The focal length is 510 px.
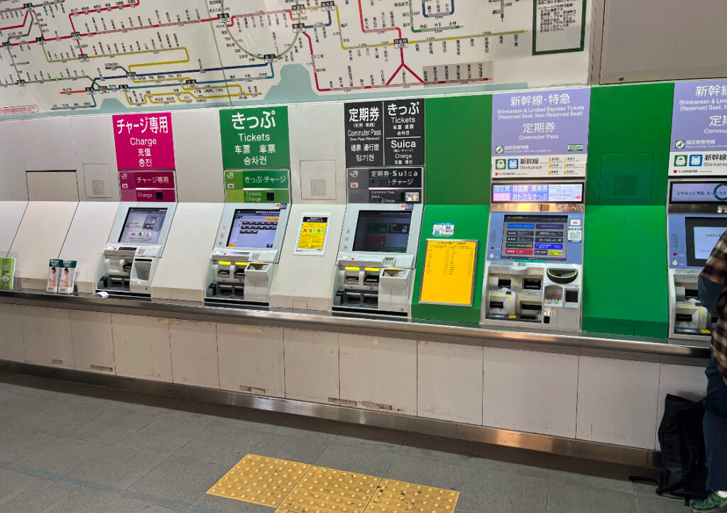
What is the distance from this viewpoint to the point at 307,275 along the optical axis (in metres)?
3.77

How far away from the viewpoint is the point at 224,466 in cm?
330

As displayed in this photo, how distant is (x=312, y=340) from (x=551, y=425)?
1698mm

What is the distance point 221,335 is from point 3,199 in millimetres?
2897

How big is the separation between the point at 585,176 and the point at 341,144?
1726 mm

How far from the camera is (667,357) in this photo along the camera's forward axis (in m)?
2.93

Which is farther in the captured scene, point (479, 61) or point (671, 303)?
point (479, 61)

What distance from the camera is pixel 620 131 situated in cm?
321

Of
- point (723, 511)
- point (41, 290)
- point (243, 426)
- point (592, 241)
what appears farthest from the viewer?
point (41, 290)

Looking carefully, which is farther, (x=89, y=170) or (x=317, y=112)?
(x=89, y=170)

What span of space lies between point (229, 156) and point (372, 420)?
2360 mm

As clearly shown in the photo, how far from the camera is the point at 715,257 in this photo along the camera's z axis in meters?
2.42

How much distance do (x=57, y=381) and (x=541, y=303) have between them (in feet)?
14.3

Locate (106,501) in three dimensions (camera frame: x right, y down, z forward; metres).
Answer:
(-1.47, 1.40, 2.91)

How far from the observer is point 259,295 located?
151 inches

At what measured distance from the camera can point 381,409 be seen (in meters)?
3.62

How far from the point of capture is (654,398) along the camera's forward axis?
299cm

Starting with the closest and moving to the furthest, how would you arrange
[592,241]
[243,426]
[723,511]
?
[723,511] < [592,241] < [243,426]

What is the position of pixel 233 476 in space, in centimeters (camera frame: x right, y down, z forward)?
(-81, 137, 318)

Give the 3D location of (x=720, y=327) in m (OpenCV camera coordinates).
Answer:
(1.72, 0.34, 2.46)

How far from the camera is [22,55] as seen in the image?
15.4ft

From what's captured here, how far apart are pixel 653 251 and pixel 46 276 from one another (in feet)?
15.9
